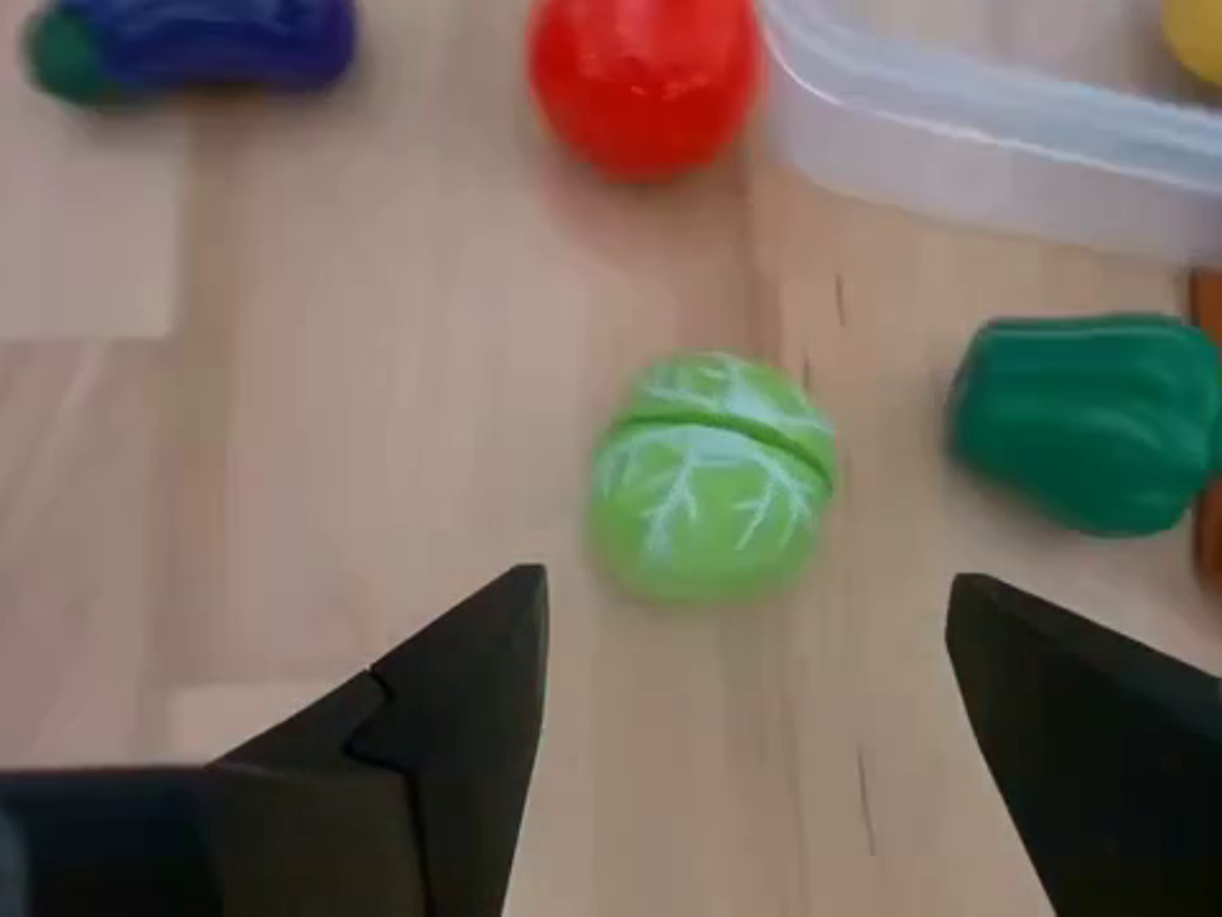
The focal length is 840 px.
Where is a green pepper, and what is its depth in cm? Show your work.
Pixel: (1090, 419)
Endpoints: (1088, 317), (1088, 533)
Size in the image = 533 − 317 = 216 px
True size ≈ 4.6 cm
Depth = focal length × true size ÷ size in the image = 840 × 4.6 ÷ 216 = 17.9 cm
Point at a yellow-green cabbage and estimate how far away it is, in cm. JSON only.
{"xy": [711, 477], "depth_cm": 15.2}
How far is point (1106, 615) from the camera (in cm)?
19.6
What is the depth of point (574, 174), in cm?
20.9
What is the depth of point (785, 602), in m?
0.190
